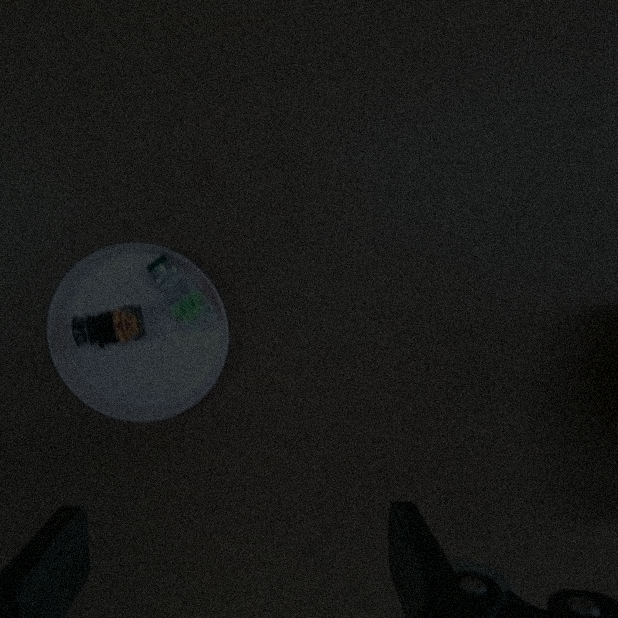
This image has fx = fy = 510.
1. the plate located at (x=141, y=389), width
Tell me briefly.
roughly 18.8 cm
